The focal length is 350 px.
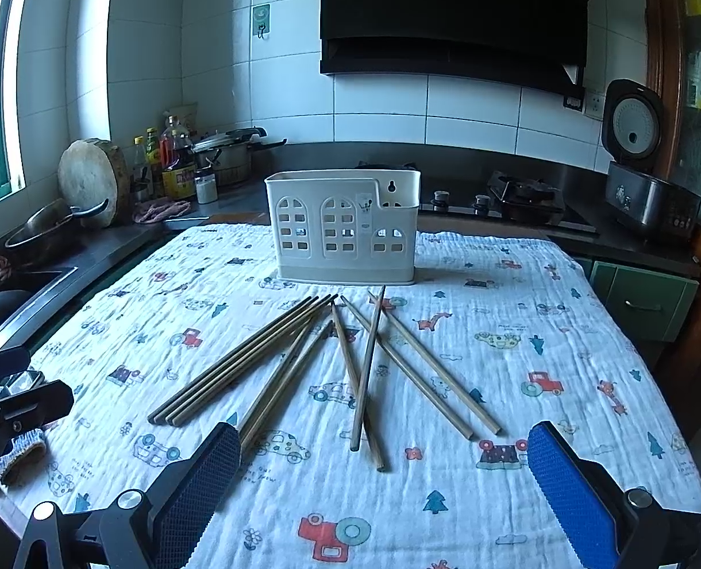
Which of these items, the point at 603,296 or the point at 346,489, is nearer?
the point at 346,489

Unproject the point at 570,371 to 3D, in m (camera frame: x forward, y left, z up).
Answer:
(0.301, -0.222, -0.084)

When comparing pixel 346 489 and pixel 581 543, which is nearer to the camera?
pixel 581 543

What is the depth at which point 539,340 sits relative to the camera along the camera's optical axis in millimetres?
346

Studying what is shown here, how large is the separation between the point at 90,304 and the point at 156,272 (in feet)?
0.439

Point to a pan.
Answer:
(46, 229)

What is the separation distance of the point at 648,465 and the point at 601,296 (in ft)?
2.199

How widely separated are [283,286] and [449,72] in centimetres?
96.9

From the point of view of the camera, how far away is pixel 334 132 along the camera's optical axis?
122.5 cm

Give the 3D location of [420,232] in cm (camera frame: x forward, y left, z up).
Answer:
(65.6, -13.1, 10.0)

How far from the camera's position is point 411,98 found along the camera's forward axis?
1.113 metres

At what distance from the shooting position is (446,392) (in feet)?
0.953

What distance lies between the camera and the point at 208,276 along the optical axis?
0.523m

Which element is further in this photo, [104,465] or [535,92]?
[535,92]

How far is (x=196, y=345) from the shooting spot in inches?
14.34

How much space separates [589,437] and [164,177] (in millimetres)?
1207

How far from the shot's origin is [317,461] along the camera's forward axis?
0.764 ft

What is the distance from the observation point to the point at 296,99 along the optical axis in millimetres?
1185

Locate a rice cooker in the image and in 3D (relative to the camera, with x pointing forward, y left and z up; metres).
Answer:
(640,166), at (0.862, -0.972, 0.450)
